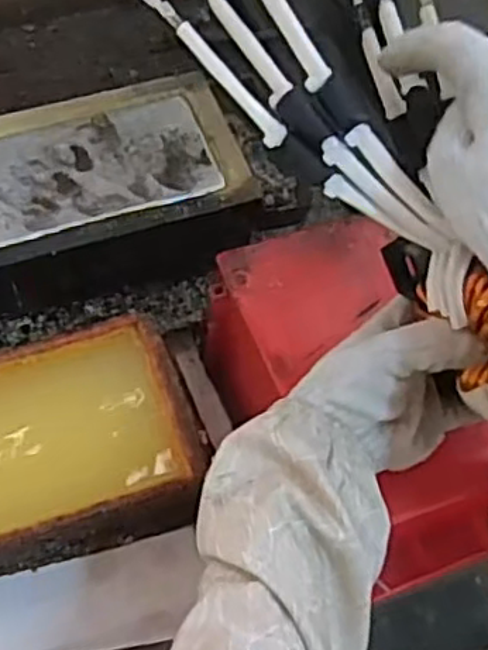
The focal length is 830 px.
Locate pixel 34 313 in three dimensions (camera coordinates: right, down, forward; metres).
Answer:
(-0.164, -0.009, 0.638)

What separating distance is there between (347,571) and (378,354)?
11.0cm

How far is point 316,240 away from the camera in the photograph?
1.841 ft

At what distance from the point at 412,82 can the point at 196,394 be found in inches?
11.00

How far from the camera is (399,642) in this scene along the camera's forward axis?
1327 mm

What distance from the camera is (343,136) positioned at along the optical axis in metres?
0.416

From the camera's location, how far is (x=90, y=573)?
1.827ft

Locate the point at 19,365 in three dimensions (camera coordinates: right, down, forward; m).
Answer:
(-0.153, 0.028, 0.553)

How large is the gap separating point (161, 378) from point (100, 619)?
16.3 cm

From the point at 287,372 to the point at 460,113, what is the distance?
192 mm

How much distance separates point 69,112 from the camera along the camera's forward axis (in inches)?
25.36

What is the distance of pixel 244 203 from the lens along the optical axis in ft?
2.018

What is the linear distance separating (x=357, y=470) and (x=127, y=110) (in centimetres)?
36.5

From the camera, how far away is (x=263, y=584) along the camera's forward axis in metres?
0.373

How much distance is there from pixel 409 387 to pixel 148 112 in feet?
1.073

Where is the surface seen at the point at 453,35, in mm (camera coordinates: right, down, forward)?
(93, -129, 382)

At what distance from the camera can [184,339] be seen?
0.632 meters

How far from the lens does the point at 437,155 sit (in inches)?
15.25
